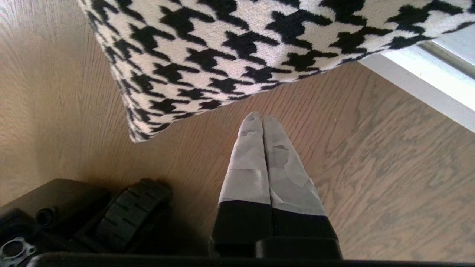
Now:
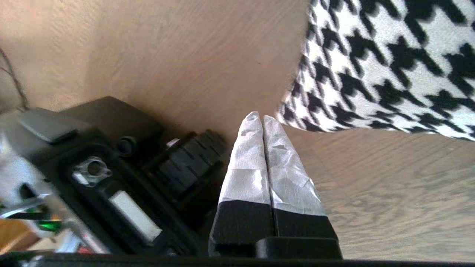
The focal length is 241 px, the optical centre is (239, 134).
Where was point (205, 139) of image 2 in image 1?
[139, 188]
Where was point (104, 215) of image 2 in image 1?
out of view
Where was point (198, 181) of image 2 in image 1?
[140, 229]
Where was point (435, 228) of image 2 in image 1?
[371, 200]
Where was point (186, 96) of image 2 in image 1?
[121, 154]
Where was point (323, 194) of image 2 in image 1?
hidden
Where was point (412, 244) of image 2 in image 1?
[364, 225]
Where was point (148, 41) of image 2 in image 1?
[74, 117]
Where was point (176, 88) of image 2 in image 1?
[111, 151]
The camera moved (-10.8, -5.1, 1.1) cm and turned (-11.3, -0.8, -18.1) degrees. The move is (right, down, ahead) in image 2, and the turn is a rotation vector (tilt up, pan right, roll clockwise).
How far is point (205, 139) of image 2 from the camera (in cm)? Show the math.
In image 1: (139, 188)
Lens distortion: small
Corrected for the turn = (139, 188) rotated by (11.3, 0.8, 18.1) degrees = (140, 108)
Shift in x = 140 - 205 = -65 px
Pixels from centre = 140 - 239 = -99 px
Depth = (focal length * move right - pixels from centre * move ahead) / shift = (241 * (-10.8) - (-99) * 1.1) / (-65) = (-2602.8 - (-108.9)) / (-65) = -2493.9 / (-65) = 38.4 cm
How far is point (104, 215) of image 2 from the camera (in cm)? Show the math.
In image 1: out of view, so can't triangulate
Estimated depth: about 26.8 cm
